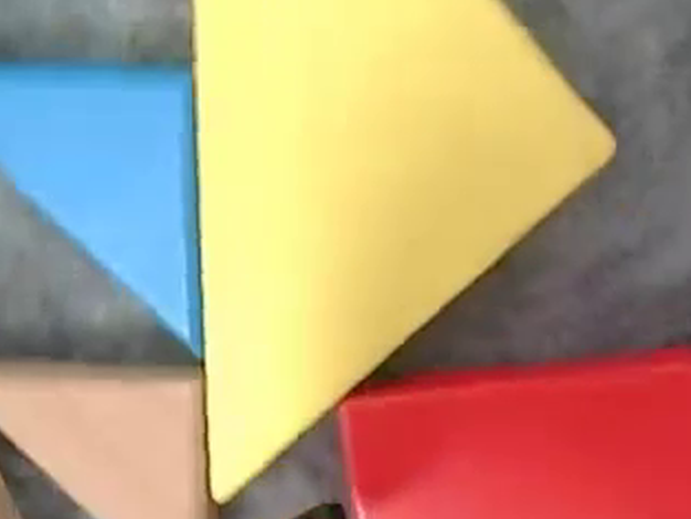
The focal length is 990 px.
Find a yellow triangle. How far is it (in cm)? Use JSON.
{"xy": [336, 135], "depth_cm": 11.7}
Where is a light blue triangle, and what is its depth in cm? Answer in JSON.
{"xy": [84, 173], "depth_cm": 11.9}
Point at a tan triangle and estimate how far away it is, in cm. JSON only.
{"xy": [109, 447], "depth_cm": 13.0}
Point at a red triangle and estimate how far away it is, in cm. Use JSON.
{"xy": [559, 513], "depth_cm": 13.0}
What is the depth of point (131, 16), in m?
0.121
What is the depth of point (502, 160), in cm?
11.8
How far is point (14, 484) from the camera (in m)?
0.140
